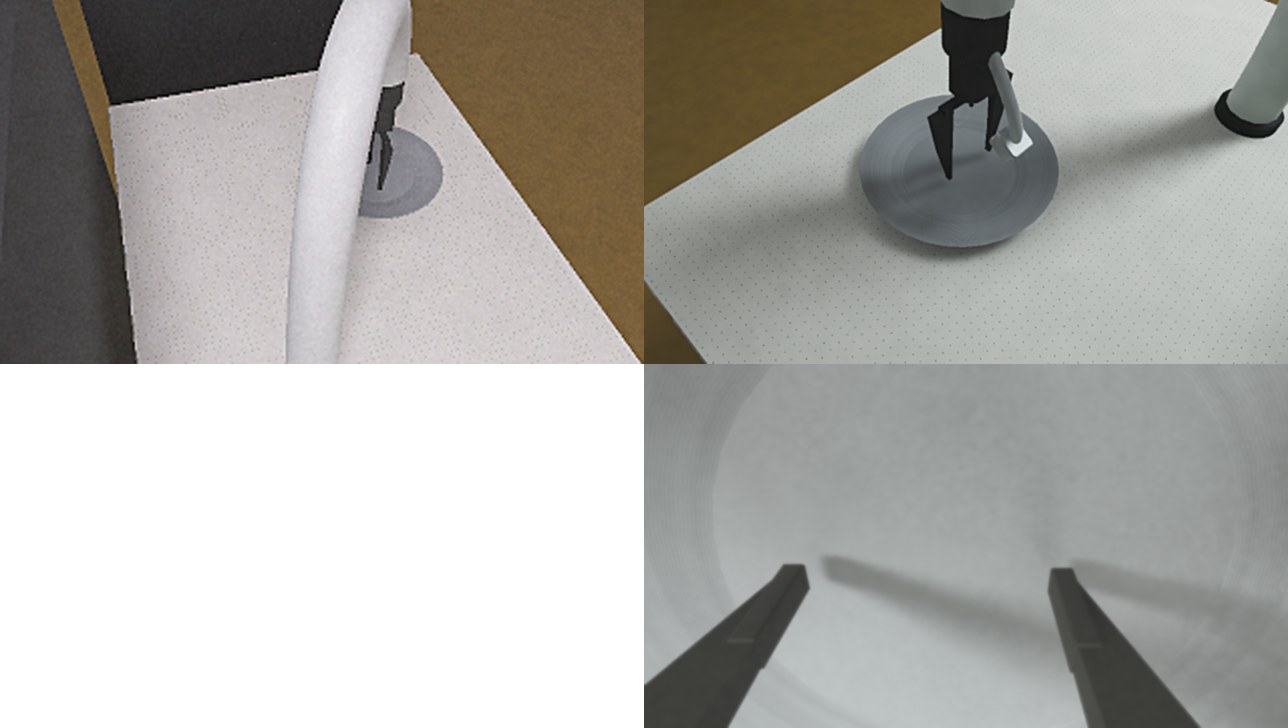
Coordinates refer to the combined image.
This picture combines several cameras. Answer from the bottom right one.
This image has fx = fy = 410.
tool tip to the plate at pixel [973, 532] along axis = 0.8 cm
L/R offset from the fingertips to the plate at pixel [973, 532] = right 1.2 cm
